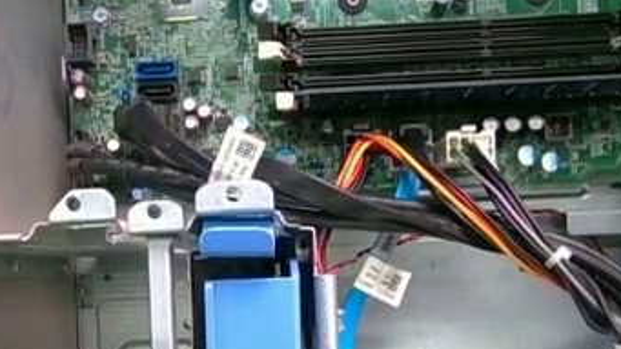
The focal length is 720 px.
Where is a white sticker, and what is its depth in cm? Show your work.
Location: (383, 282)
Edges: (362, 271), (405, 291)
Size in pixels = √((405 − 362)² + (291 − 271)²) = 47 px
True size ≈ 1.7 cm
Distance from the camera = focal length × true size ÷ size in pixels = 720 × 1.7 ÷ 47 = 26.0 cm
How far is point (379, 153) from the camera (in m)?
0.268
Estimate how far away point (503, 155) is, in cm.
29.4
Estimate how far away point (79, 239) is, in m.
0.186
